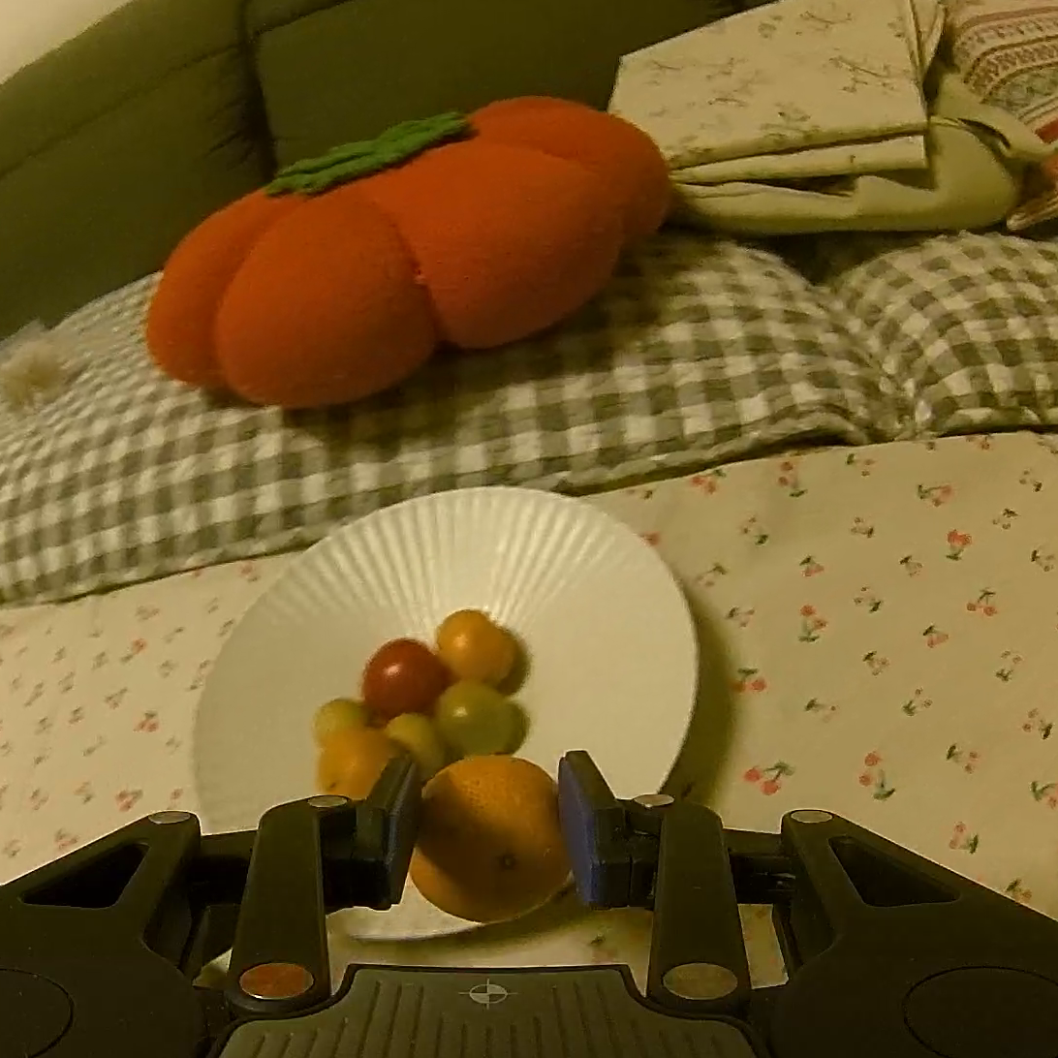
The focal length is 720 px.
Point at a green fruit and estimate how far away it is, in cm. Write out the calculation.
Position in the image: (476, 720)
Edges: (435, 720), (521, 714)
Apparent size = sqrt((521 - 435)^2 + (720 - 714)^2) = 86 px
True size ≈ 3.4 cm
Distance from the camera = focal length * true size / apparent size = 720 * 3.4 / 86 = 28.5 cm
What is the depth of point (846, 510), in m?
0.313
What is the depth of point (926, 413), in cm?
32.8
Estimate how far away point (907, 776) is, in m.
0.231
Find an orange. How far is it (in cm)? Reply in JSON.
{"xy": [491, 859], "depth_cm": 12.9}
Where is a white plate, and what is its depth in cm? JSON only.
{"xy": [594, 606], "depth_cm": 29.6}
